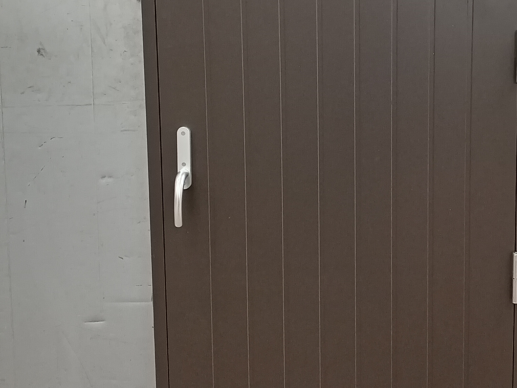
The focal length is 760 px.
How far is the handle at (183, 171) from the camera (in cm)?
171.5
